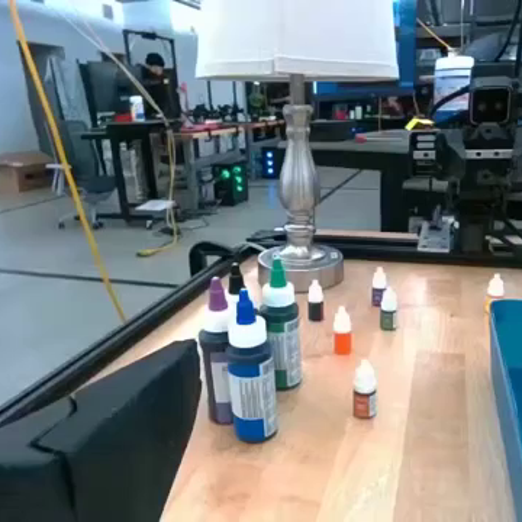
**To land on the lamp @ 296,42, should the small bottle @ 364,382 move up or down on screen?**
Up

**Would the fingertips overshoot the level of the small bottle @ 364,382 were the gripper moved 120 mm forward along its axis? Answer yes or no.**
No

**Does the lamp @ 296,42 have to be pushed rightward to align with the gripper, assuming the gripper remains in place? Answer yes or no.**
Yes

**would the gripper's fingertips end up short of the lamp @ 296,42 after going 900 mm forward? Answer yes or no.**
No

